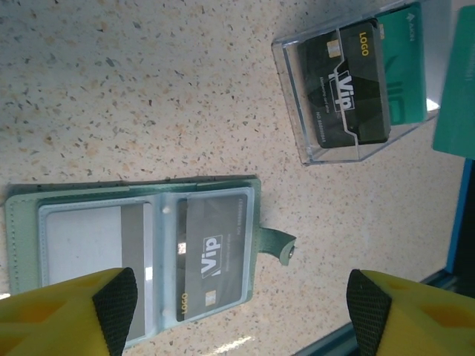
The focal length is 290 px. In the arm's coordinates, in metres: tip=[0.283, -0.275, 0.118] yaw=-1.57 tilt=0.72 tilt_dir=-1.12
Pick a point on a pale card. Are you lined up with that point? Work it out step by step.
Pale card: at (93, 245)
Where the gripper would land if it went straight down: (139, 212)
Gap right in the picture ≈ -0.026 m
Gap up in the picture ≈ -0.013 m
Picture right, in the arm's axes = (cos(yaw), sin(yaw)) = (cos(-1.57), sin(-1.57)) = (0.001, -1.000)
Picture up, in the arm's axes = (-sin(yaw), cos(yaw)) = (1.000, 0.001)
Move = gap right × picture right + gap up × picture up = -0.026 × (0.001, -1.000) + (-0.013) × (1.000, 0.001) = (-0.013, 0.026) m
New position = tip + move = (0.283, -0.275) + (-0.013, 0.026) = (0.270, -0.249) m
Length of the move = √((-0.013)² + 0.026²) = 0.029 m
Lined up (within 0.02 m)? 0.029 ≥ 0.02, so no
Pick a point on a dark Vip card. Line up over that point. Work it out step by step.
Dark Vip card: at (211, 256)
Where the gripper would land if it went straight down: (139, 212)
Gap right in the picture ≈ 0.047 m
Gap up in the picture ≈ -0.040 m
Picture right, in the arm's axes = (cos(yaw), sin(yaw)) = (cos(-1.57), sin(-1.57)) = (0.001, -1.000)
Picture up, in the arm's axes = (-sin(yaw), cos(yaw)) = (1.000, 0.001)
Move = gap right × picture right + gap up × picture up = 0.047 × (0.001, -1.000) + (-0.040) × (1.000, 0.001) = (-0.040, -0.047) m
New position = tip + move = (0.283, -0.275) + (-0.040, -0.047) = (0.243, -0.322) m
Length of the move = √((-0.040)² + (-0.047)²) = 0.062 m
Lined up before moving (within 0.02 m)? 0.062 ≥ 0.02, so no
